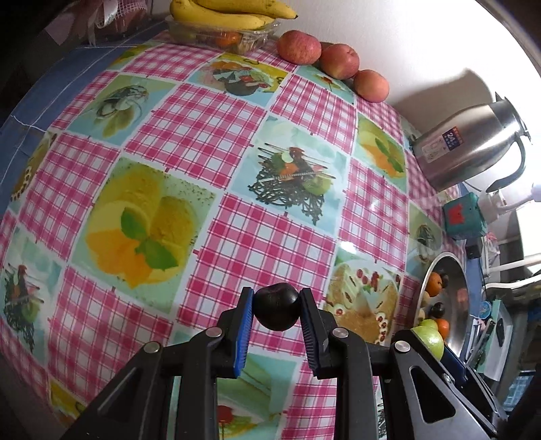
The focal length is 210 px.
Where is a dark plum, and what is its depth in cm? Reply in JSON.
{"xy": [275, 311], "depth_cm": 10.5}
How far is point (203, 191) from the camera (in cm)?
17.8
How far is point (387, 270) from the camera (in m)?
0.229
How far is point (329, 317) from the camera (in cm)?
9.2
